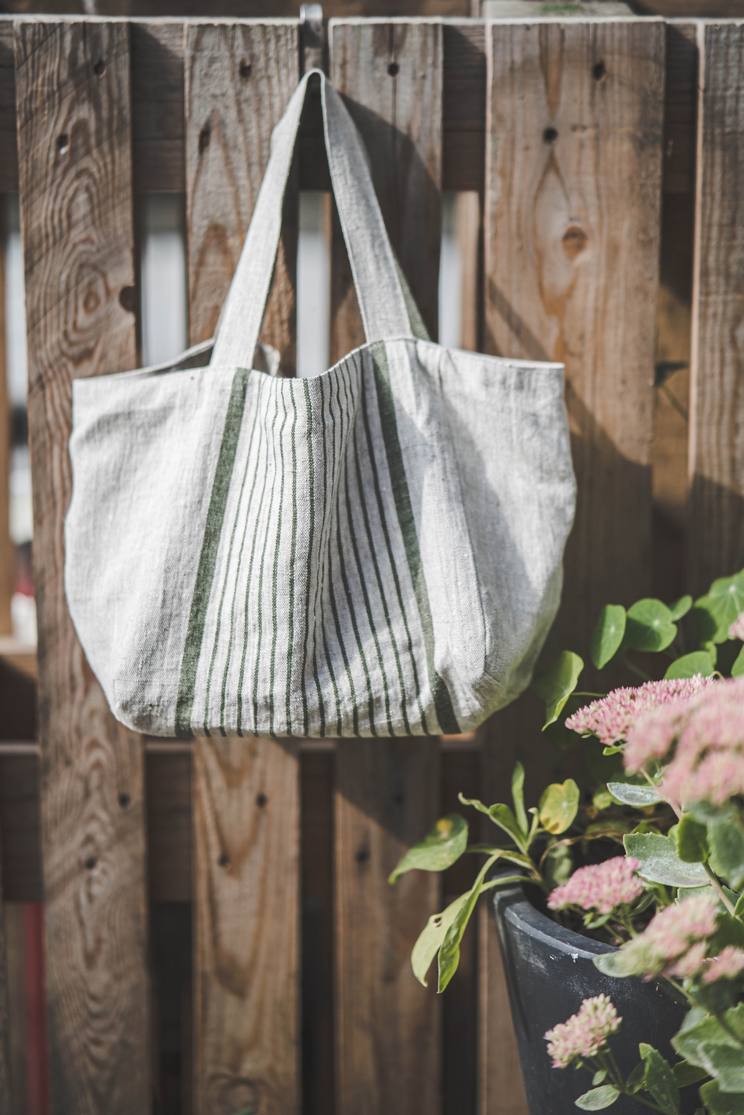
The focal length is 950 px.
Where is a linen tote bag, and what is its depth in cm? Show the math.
Position in the image: (319, 509)
Endpoints: (207, 732), (364, 152)
Span in the image = √((364 - 207)² + (732 - 152)²) = 601 px
Actual span ≈ 48.3 cm
Depth = focal length · actual span / span in the image = 950 · 48.3 / 601 = 76.3 cm
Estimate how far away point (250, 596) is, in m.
0.728
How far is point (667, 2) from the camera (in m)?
0.995
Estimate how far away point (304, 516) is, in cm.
72.3
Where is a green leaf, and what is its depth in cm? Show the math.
Position in the image: (459, 930)
Endpoints: (437, 989), (486, 860)
Span in the image = √((486 - 437)² + (989 - 860)²) = 138 px
Actual span ≈ 10.5 cm
Depth = focal length · actual span / span in the image = 950 · 10.5 / 138 = 72.3 cm
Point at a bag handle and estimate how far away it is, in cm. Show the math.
Position in the image: (355, 228)
Endpoints: (243, 364), (324, 74)
Span in the image = √((324 - 243)² + (364 - 74)²) = 301 px
Actual span ≈ 25.7 cm
Depth = focal length · actual span / span in the image = 950 · 25.7 / 301 = 81.1 cm
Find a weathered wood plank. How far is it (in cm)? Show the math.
Position in the image: (235, 167)
Endpoints: (235, 27), (286, 371)
Span in the image = √((286 - 235)² + (371 - 27)²) = 348 px
Actual span ≈ 32.4 cm
Depth = focal length · actual span / span in the image = 950 · 32.4 / 348 = 88.4 cm
